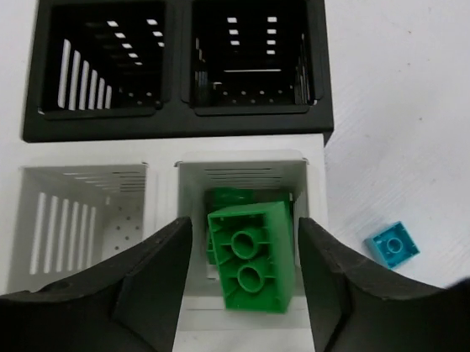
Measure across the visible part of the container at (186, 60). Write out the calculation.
Actual size ≈ 18.6 cm
Edges: (30, 64), (329, 57)
Apparent size = sqrt((329 - 30)^2 + (64 - 57)^2) = 299 px
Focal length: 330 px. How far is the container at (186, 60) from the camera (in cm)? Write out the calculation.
Distance = focal length * actual size / apparent size = 330 * 18.6 / 299 = 20.5 cm
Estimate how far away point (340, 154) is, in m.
0.323
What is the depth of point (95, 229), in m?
0.271
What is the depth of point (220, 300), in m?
0.172
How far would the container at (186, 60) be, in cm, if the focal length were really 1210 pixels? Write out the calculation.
Distance = focal length * actual size / apparent size = 1210 * 18.6 / 299 = 75.3 cm
